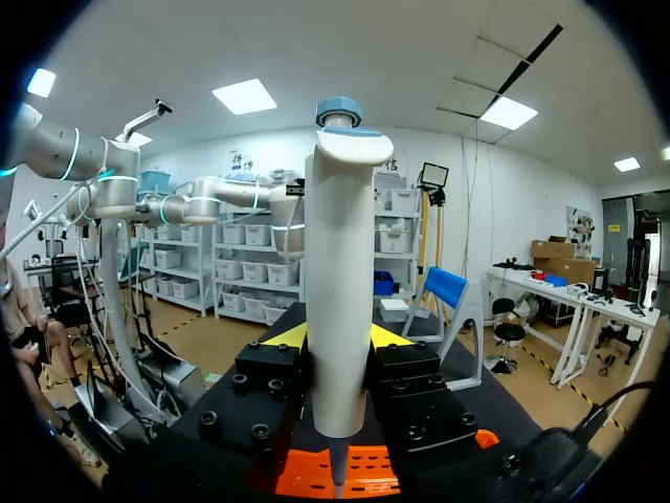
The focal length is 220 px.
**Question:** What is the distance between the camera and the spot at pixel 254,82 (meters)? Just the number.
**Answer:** 1.65

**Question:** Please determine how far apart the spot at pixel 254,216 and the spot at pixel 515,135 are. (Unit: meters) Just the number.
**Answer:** 3.82

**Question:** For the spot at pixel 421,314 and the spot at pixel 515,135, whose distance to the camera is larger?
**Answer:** spot at pixel 515,135

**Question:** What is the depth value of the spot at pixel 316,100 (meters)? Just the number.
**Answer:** 2.12

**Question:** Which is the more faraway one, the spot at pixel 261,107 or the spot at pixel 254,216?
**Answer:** spot at pixel 254,216

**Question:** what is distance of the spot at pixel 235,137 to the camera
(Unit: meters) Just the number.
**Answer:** 2.87

